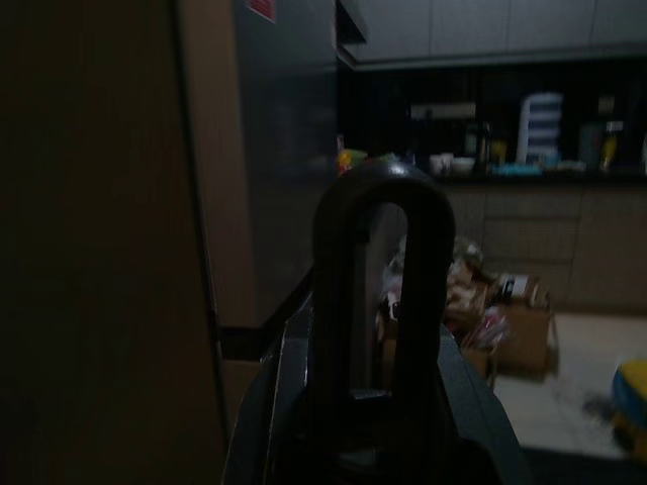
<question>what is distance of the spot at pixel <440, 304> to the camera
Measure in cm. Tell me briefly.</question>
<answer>From the lens, the spot at pixel <440, 304> is about 7.0 centimetres away.</answer>
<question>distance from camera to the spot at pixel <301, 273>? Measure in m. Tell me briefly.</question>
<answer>The distance between the lens and the spot at pixel <301, 273> is 0.579 metres.</answer>
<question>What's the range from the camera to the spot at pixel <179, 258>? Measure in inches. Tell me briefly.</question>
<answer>From the lens, the spot at pixel <179, 258> is about 16.9 inches away.</answer>
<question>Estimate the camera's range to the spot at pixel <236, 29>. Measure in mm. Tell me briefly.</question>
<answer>The spot at pixel <236, 29> is at a depth of 364 millimetres.</answer>
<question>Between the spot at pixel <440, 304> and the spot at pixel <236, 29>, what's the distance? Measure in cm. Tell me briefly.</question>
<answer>Between the spot at pixel <440, 304> and the spot at pixel <236, 29>, the distance is 36.8 centimetres.</answer>
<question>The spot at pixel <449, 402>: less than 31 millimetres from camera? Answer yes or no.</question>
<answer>No.</answer>
